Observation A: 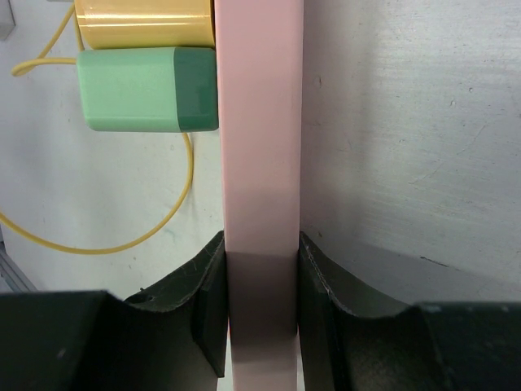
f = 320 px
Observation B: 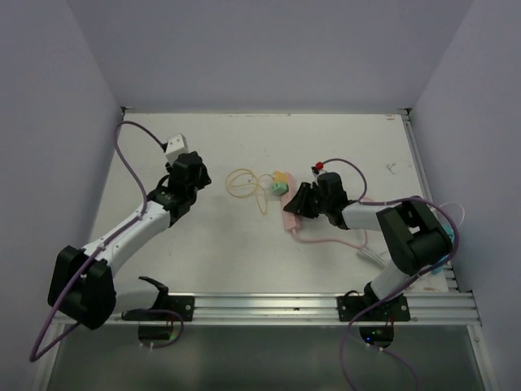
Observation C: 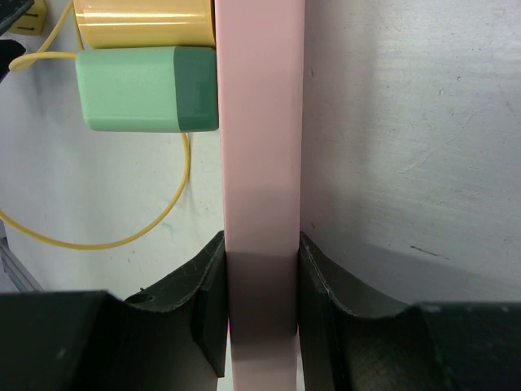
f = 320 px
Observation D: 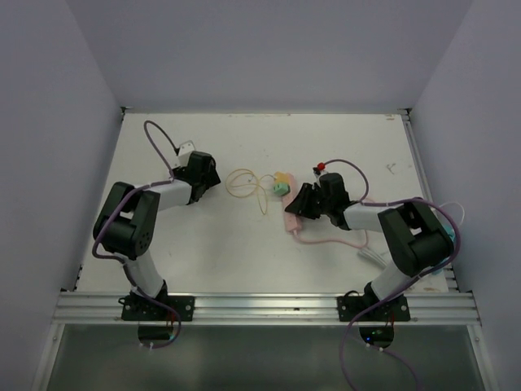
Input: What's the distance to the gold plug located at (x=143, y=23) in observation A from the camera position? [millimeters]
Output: 98 mm.
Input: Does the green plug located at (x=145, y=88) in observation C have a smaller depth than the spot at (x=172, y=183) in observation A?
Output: Yes.
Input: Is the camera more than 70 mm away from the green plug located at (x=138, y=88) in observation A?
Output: Yes.
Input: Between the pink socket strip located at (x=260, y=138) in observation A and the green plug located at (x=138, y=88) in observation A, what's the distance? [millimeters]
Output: 43 mm.
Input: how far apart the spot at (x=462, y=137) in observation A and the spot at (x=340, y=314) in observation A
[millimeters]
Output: 73 mm.
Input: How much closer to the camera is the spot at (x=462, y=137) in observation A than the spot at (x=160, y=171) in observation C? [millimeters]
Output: 112 mm.
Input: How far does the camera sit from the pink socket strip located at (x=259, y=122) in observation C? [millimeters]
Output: 100 mm.
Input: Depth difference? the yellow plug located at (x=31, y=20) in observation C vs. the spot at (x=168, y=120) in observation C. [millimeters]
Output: 171 mm.
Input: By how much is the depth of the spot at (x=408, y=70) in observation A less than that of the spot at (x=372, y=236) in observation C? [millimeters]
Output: 21 mm.
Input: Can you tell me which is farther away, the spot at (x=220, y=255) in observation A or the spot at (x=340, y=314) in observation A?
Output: The spot at (x=220, y=255) in observation A.
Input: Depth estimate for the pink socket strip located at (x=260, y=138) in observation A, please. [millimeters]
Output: 102 mm.
